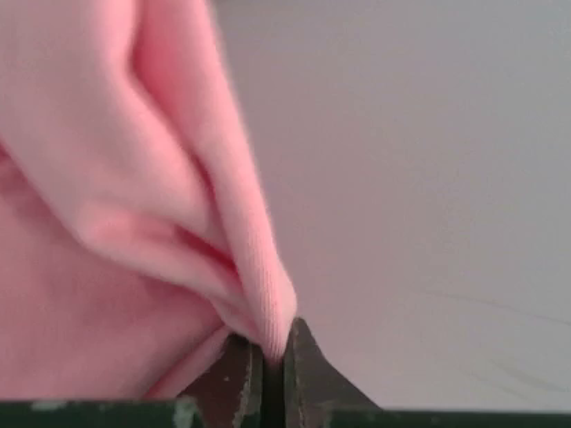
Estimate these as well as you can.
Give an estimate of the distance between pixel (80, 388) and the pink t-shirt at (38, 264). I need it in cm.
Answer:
~3.9 cm
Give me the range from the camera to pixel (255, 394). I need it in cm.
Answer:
~10.4 cm
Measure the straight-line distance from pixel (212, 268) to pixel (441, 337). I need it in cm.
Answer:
~10.2 cm
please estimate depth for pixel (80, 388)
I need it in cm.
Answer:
~15.1 cm
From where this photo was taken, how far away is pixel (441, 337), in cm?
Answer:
~19.8 cm
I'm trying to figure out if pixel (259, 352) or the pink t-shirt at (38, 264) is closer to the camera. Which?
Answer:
Pixel (259, 352)
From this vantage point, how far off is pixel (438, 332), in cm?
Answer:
~19.8 cm
